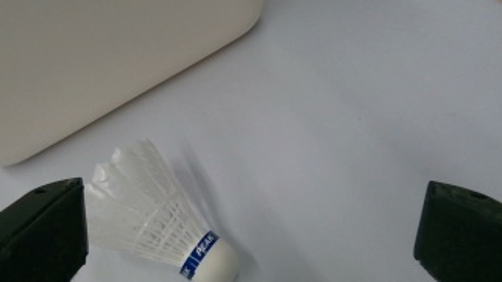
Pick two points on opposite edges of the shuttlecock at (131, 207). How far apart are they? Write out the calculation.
Actual size ≈ 7.9 cm
Edges: (98, 164), (188, 280)
Apparent size = √((188 − 98)² + (280 − 164)²) = 147 px
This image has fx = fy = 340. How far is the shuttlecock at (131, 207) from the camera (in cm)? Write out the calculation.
Depth = focal length × actual size ÷ apparent size = 340 × 7.9 ÷ 147 = 18.3 cm
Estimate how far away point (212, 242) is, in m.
0.167
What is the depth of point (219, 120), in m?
0.223
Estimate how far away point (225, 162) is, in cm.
20.8
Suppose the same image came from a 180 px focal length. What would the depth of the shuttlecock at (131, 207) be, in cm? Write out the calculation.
Depth = focal length × actual size ÷ apparent size = 180 × 7.9 ÷ 147 = 9.7 cm
